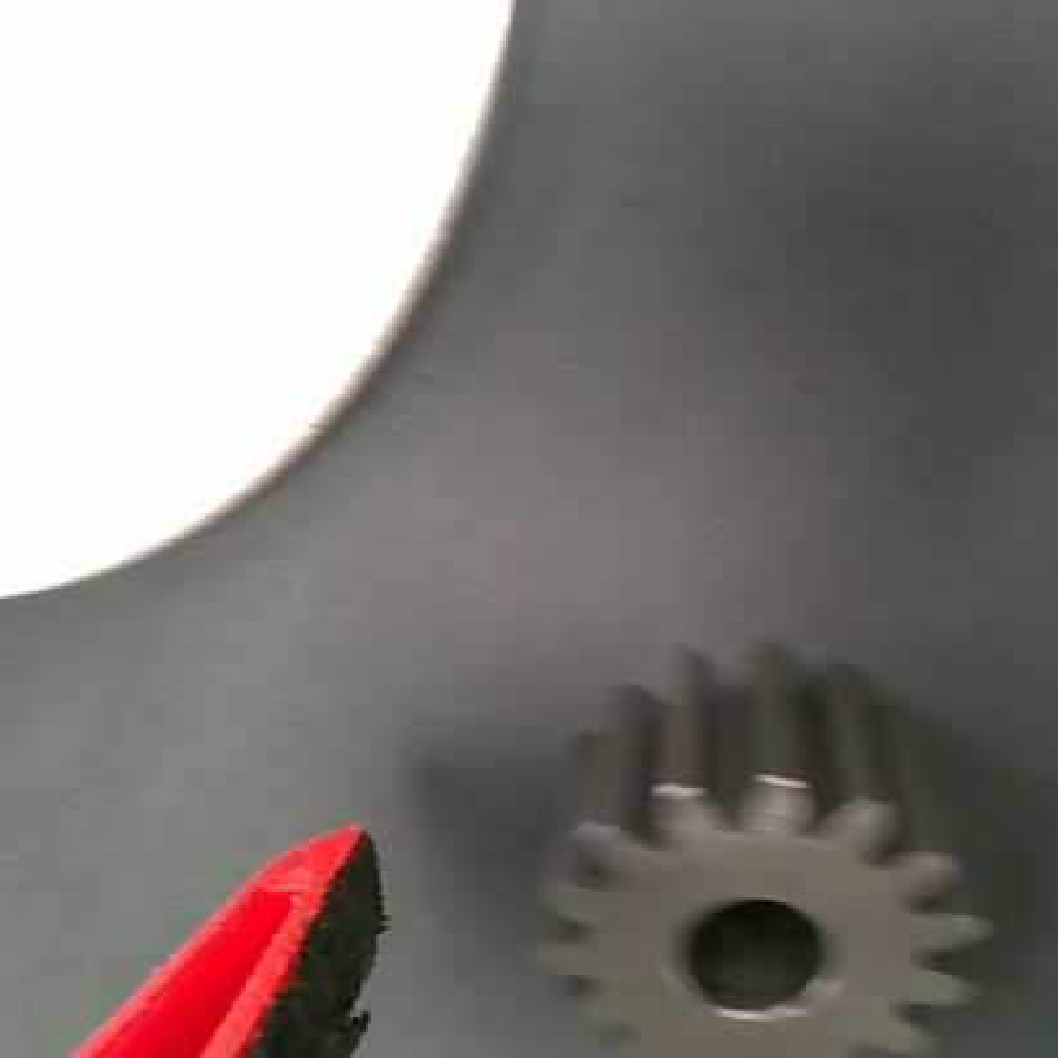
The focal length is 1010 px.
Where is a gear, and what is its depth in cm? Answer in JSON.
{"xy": [755, 940], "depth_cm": 9.5}
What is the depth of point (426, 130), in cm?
8.0
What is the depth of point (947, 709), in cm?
11.0
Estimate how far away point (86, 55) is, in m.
0.079
